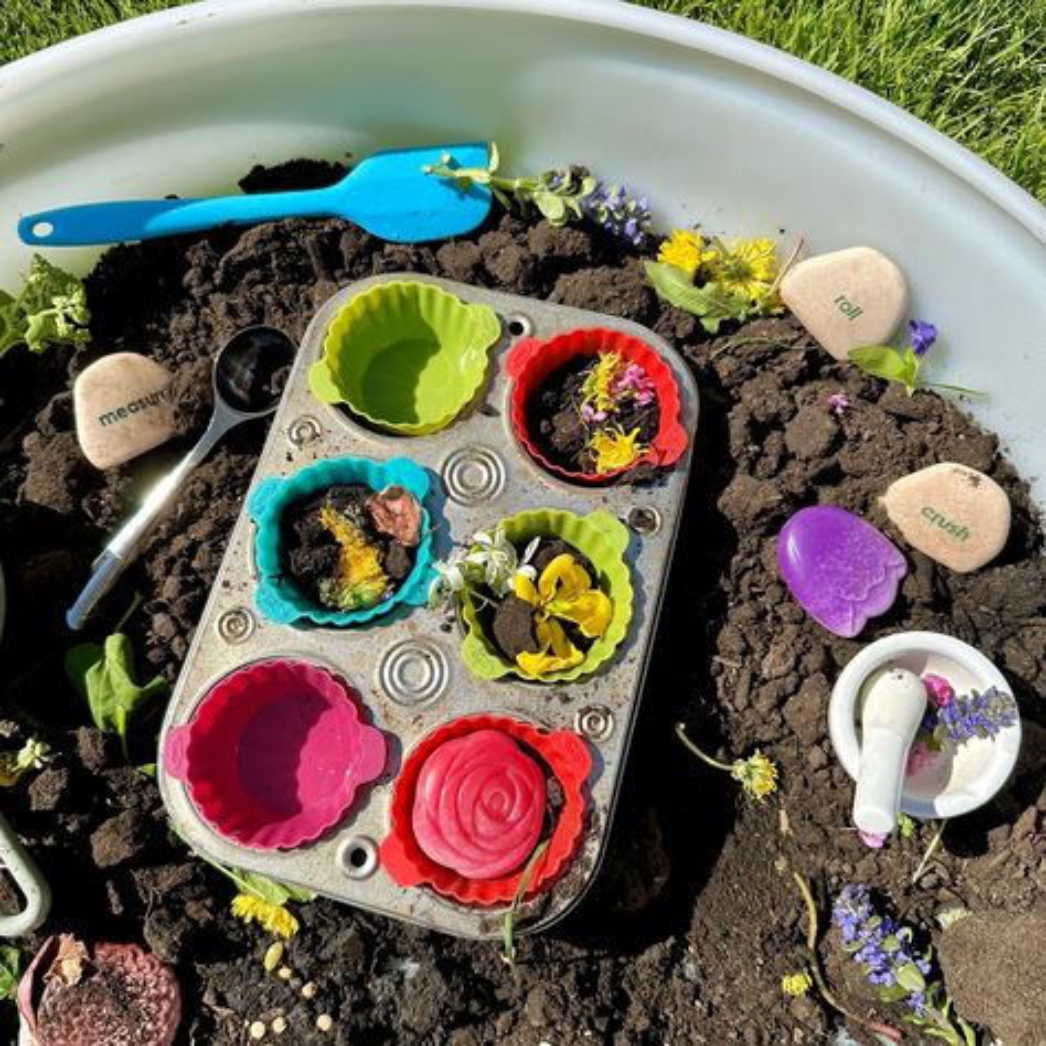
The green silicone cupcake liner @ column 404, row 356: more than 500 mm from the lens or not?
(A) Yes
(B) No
A
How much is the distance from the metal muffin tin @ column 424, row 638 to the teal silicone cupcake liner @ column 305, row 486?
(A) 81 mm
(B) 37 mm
A
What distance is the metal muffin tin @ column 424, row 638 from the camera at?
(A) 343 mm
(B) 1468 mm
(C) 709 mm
C
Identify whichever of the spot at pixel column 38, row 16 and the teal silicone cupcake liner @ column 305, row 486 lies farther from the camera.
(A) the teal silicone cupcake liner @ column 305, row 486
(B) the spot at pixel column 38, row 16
B
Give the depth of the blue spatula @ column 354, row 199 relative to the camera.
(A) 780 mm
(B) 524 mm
A
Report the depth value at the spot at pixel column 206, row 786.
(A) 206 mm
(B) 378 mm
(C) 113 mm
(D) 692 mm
D
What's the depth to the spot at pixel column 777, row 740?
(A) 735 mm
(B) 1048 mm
A
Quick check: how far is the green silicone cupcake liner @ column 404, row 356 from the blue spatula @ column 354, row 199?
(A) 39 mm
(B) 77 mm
B
